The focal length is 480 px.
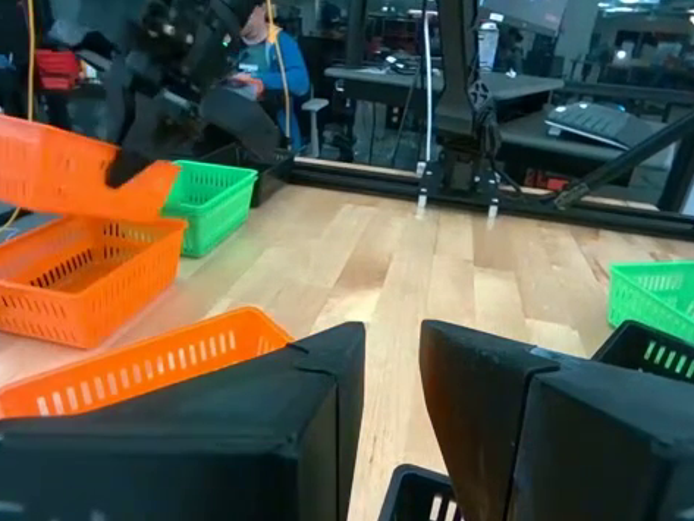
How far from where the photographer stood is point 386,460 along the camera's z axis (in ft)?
1.111

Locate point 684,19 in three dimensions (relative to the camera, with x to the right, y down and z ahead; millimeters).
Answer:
(1834, -1308, 2553)

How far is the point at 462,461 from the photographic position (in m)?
0.078

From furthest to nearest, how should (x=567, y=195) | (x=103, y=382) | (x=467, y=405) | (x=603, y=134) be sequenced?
(x=603, y=134), (x=567, y=195), (x=103, y=382), (x=467, y=405)

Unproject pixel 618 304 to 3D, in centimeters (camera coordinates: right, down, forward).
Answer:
(28.1, 4.6, 48.8)

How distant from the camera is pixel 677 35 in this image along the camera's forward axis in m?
2.581

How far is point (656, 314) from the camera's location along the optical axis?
43.7cm

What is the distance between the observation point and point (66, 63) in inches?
101.21

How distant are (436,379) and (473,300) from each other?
0.489 m

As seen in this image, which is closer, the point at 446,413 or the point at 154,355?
the point at 446,413

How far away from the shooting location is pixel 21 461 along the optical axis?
3.4 cm

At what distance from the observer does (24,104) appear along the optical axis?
2409mm

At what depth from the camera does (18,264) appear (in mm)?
488

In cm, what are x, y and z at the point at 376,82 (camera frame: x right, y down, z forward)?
(8.0, -48.3, 129.4)

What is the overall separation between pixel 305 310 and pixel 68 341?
0.229 m

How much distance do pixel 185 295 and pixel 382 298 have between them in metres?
0.222

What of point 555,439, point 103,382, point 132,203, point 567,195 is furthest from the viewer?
point 567,195

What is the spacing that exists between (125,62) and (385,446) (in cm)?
34.6

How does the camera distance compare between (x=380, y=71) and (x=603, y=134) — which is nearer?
(x=603, y=134)

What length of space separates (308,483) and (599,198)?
0.906m

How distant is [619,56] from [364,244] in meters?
2.700

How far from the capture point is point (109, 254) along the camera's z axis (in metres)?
0.589
